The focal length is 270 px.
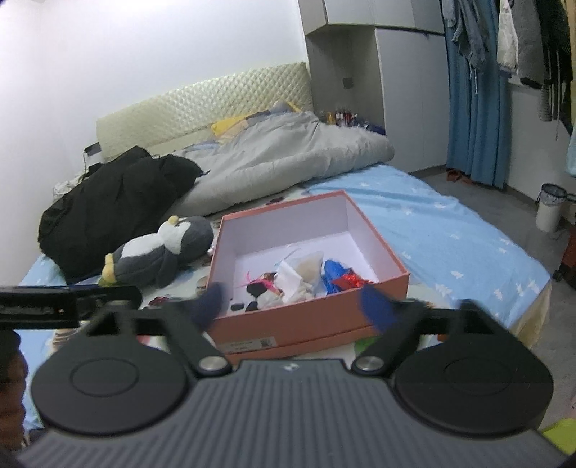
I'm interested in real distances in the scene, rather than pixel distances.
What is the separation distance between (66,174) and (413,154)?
312.7 centimetres

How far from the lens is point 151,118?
1797 millimetres

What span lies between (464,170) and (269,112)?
176.8cm

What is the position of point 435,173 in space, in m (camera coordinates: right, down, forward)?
(1.321, -0.457, 2.190)

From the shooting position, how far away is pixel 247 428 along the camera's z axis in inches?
1.47

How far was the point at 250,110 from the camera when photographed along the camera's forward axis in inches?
76.74

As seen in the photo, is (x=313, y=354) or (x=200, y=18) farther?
(x=200, y=18)

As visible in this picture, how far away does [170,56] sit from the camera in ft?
5.526

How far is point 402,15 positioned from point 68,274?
245.8 centimetres

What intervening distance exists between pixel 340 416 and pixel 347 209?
63.2 cm

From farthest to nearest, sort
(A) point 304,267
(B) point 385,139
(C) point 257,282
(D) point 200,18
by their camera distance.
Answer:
(D) point 200,18 → (B) point 385,139 → (A) point 304,267 → (C) point 257,282

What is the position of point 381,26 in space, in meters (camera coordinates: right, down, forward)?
(0.641, -1.415, 1.460)

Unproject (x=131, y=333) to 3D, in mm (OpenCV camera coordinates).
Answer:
(-48, 33, 64)

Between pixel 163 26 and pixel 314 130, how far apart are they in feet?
5.256

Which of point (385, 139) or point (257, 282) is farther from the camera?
point (385, 139)

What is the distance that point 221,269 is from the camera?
0.520m

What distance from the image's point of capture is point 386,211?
0.743 metres

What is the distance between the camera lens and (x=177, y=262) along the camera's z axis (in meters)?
0.640

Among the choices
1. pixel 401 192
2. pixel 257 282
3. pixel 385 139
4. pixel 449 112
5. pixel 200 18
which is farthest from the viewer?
pixel 449 112

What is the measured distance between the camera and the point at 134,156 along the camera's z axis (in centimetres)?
94.2

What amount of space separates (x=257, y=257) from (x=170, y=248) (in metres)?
0.227

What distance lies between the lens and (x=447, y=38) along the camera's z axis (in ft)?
5.076

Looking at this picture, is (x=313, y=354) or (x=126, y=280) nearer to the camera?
(x=313, y=354)
